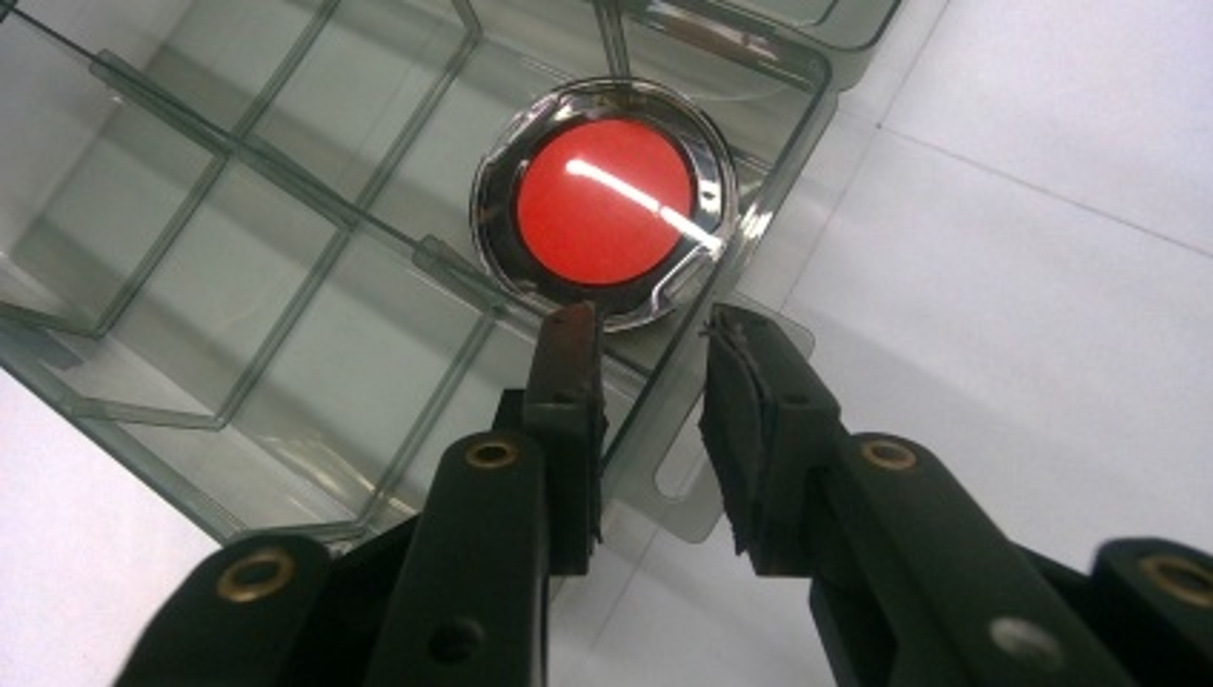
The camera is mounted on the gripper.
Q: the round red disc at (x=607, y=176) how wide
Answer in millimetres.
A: About 37mm
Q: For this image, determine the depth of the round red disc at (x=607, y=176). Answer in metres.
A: About 0.131m
